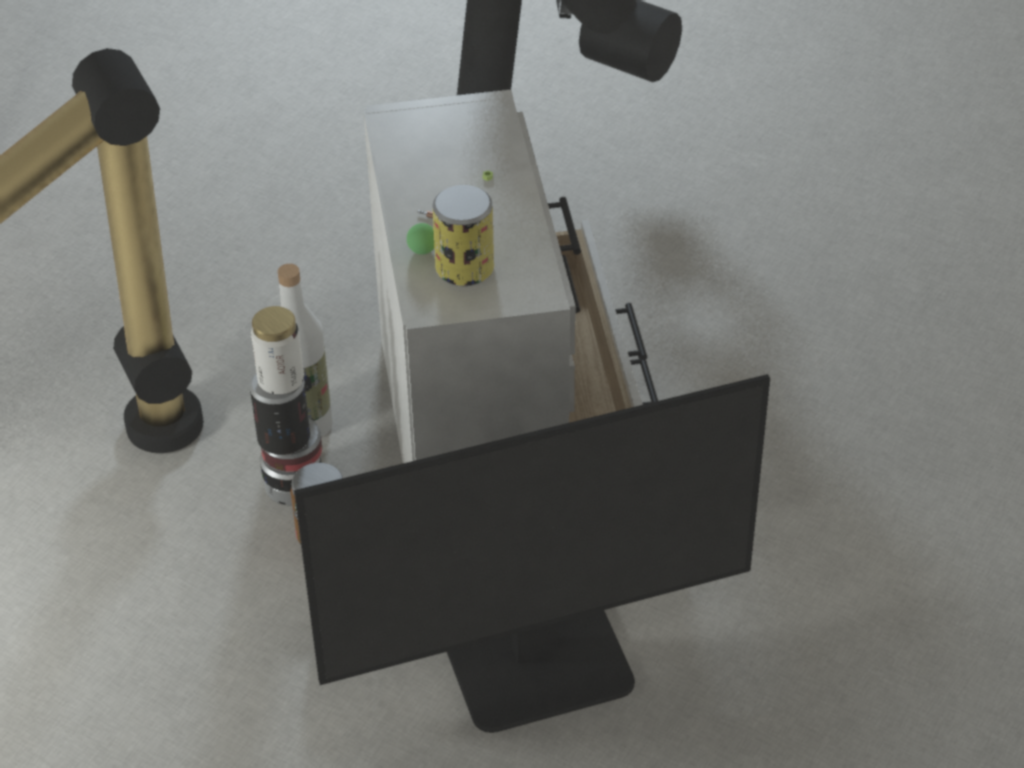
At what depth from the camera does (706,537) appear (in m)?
2.706

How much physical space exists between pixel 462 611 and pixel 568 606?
0.148 m

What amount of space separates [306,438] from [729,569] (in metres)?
0.609

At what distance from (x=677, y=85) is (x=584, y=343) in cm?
79.6

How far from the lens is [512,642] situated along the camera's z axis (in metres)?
2.786

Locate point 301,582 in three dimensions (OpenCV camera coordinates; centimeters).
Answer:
(-28.7, 27.1, 289.5)

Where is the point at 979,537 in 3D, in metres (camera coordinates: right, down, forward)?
(0.646, 0.212, 2.935)

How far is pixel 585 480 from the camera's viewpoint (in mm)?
2554

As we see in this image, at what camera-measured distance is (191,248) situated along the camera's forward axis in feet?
11.094

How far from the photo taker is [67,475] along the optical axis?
3040 mm

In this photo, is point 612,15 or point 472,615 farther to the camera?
point 612,15

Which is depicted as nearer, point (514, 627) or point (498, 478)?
point (498, 478)

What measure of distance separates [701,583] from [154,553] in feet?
2.494

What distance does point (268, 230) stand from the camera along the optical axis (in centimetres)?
341.0

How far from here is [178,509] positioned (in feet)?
9.816

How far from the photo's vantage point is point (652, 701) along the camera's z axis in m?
2.748

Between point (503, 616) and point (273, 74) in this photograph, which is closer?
point (503, 616)

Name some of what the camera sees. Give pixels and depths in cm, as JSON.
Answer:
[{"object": "monitor", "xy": [533, 549], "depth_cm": 261.3}]
